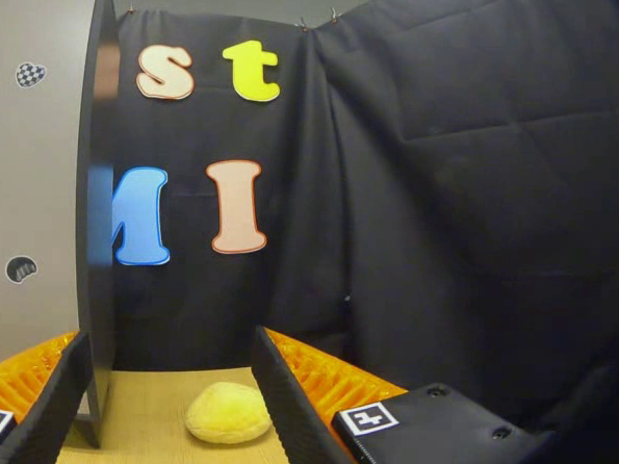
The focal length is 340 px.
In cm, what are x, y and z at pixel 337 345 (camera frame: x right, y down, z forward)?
(11.7, 40.4, 102.6)

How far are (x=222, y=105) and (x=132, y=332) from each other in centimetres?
96.2

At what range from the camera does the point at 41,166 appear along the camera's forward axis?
0.313 metres

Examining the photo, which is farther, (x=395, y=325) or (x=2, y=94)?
(x=395, y=325)

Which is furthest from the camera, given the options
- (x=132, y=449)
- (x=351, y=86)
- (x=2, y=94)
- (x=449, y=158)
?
(x=351, y=86)

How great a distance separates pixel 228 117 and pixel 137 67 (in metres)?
0.412

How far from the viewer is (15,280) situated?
29.7cm

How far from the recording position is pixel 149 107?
978 mm

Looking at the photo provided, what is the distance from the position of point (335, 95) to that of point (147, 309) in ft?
3.519

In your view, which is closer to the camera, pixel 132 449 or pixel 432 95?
pixel 132 449

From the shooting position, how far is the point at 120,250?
88.5 cm

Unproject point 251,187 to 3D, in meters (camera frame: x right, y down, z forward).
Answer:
(-0.197, -0.171, 1.119)

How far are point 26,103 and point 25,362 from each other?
0.427m

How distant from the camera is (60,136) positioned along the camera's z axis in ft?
1.064

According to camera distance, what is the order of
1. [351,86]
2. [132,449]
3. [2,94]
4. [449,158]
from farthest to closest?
[351,86], [449,158], [132,449], [2,94]

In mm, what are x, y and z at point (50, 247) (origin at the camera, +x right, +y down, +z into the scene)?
(-315, 31, 322)

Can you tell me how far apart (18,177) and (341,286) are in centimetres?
94.2

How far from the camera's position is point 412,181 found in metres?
0.930

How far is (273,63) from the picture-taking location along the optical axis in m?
1.228

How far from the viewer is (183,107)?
1.043 m

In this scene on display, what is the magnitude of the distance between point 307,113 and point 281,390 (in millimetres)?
1206

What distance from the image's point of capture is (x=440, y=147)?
85.4 cm

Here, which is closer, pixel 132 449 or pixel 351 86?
pixel 132 449
